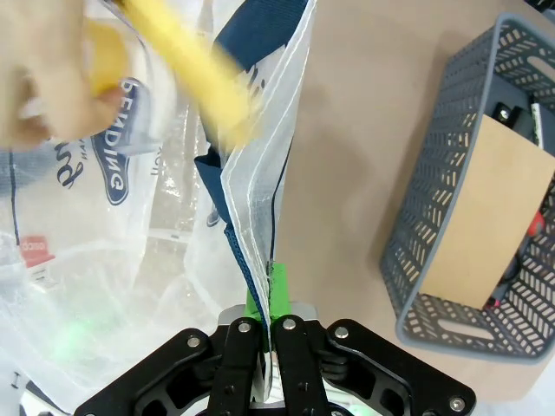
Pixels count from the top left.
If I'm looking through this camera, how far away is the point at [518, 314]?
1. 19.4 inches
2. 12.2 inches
2.
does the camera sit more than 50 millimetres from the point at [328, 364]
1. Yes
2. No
1.
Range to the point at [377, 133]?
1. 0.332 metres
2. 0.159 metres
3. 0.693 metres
1.
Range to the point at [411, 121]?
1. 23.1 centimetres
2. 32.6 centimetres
2.
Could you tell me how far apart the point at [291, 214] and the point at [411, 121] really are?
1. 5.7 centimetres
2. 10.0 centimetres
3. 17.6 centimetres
3.
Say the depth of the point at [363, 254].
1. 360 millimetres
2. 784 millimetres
1.
